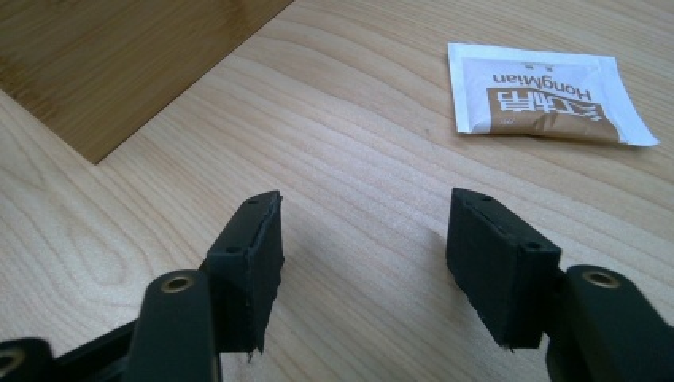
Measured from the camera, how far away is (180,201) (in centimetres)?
12.2

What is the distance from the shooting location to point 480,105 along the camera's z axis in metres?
0.126

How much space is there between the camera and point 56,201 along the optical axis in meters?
0.123

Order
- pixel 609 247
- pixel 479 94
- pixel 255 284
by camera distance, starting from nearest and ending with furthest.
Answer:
pixel 255 284
pixel 609 247
pixel 479 94

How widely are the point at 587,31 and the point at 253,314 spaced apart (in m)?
0.183

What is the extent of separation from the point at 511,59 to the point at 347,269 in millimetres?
108

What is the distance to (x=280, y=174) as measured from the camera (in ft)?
0.411

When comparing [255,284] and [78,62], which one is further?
[78,62]

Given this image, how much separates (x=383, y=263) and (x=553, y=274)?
0.173ft

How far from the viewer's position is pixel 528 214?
113 mm

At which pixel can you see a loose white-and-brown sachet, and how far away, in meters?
(547, 99), 0.124 meters

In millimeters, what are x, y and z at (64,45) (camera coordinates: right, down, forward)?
(-81, -43, 103)

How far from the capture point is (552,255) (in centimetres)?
6.1

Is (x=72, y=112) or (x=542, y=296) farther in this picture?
(x=72, y=112)

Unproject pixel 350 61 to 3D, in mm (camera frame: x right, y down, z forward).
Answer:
(6, -57, 152)

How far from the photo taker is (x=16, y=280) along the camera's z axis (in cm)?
11.0

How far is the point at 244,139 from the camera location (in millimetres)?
134

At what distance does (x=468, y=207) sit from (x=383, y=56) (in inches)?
3.80
